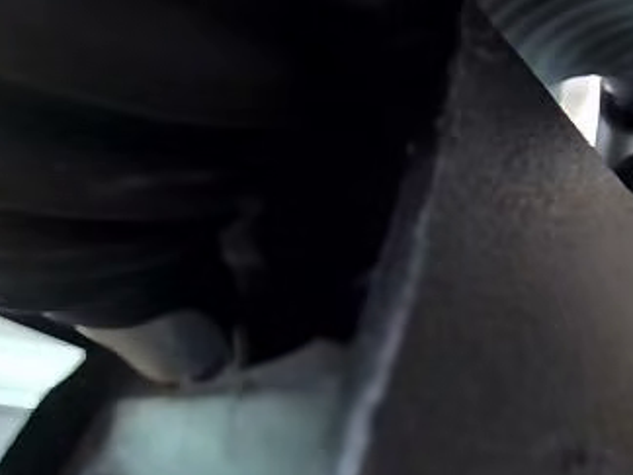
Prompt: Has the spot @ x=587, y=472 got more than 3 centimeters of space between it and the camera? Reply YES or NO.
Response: YES

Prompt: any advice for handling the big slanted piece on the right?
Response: it's very close and blurry, so back the camera off for a clearer look and move slowly to avoid bumping it.

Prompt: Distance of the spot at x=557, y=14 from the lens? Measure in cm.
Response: About 10 centimeters from the camera.

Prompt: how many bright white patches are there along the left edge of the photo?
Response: there's just one, down in the lower left corner.

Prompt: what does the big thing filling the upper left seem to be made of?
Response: it's too dark and blurry to be sure, but the soft-looking folds suggest fabric or some flexible plastic.

